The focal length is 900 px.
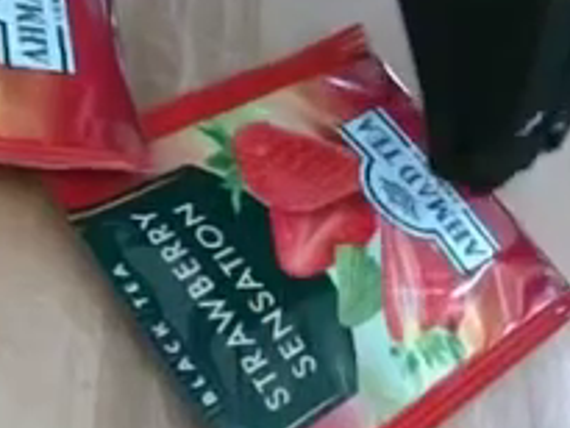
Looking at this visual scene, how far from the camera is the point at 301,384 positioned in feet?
0.418

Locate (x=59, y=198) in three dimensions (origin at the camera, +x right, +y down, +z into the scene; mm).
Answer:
(-32, -2, 127)

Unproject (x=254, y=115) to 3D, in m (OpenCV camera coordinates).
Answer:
(-0.006, -0.016, 0.151)

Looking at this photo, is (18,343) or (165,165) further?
(165,165)

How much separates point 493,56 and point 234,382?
5.6cm

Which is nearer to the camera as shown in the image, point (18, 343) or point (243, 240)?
point (18, 343)

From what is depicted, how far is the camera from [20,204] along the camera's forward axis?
126 millimetres

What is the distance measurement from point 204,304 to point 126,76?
0.044 metres

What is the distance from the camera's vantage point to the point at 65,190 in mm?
127

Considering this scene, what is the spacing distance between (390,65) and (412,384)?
0.223 feet

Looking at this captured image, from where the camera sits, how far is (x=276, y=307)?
5.17 inches

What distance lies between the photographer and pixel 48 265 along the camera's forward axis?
0.404 ft

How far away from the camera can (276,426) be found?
0.401 feet

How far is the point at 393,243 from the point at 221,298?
0.034 m

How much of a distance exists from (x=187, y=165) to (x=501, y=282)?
0.056 meters

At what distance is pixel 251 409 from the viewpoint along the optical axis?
121mm

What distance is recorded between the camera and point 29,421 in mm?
110

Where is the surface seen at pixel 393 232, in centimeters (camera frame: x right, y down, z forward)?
(1.6, 0.3, 15.0)

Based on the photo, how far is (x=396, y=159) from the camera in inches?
6.29
